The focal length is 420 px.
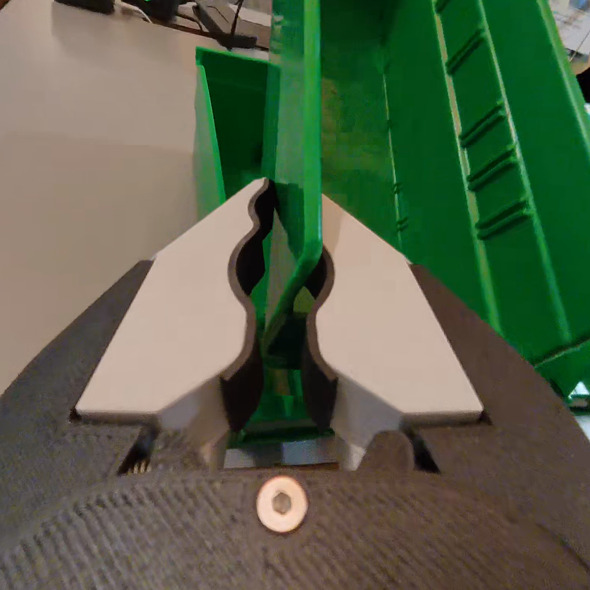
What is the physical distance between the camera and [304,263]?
9.9cm

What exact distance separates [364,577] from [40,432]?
0.048 m

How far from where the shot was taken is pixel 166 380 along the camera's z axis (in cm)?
7.2

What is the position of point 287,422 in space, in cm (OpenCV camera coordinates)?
(-0.5, 6.0, 22.2)

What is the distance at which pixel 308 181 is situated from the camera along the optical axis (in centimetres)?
9.9

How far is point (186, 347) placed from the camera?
77mm

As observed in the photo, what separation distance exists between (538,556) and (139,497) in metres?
0.046

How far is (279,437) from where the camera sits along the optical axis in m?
0.240

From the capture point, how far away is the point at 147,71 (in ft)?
1.495

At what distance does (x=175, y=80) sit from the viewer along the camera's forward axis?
0.463 m

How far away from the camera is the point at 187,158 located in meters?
0.387

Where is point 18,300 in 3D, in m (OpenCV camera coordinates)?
(-0.172, 0.000, 0.260)

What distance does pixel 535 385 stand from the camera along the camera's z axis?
73 mm

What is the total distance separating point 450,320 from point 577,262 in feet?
0.284

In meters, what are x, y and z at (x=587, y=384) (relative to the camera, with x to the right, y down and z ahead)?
(0.196, 0.055, 0.300)
